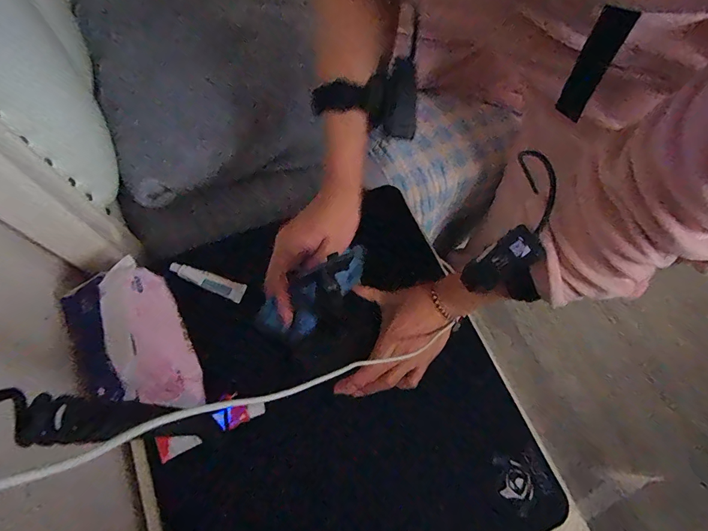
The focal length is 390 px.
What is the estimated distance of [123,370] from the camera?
0.38 m

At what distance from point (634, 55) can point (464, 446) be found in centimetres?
46.2

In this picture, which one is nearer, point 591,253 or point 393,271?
point 591,253

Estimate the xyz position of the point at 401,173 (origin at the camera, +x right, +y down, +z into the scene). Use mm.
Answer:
(78, -151, 633)

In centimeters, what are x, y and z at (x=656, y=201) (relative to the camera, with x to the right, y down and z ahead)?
(20.7, -4.4, 26.4)

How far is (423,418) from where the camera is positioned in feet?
1.52

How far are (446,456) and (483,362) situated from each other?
0.12m

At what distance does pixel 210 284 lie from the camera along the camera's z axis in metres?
0.48

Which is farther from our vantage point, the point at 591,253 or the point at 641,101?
the point at 641,101

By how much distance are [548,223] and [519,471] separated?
276 mm

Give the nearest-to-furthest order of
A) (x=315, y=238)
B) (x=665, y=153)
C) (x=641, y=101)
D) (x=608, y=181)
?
1. (x=665, y=153)
2. (x=608, y=181)
3. (x=315, y=238)
4. (x=641, y=101)

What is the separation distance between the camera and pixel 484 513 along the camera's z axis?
1.333 ft

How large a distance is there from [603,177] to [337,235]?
0.23m

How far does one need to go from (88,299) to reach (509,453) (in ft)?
1.59

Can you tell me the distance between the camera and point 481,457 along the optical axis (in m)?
0.43

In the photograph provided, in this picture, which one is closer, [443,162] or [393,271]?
[393,271]

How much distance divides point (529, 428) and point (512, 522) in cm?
9.6

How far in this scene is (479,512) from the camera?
40.7 centimetres

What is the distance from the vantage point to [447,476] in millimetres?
430

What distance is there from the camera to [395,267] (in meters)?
0.53

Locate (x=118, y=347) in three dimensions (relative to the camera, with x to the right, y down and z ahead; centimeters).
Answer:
(-23.7, 8.2, 39.1)

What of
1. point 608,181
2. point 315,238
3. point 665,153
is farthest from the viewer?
point 315,238

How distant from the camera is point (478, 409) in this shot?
0.46 m
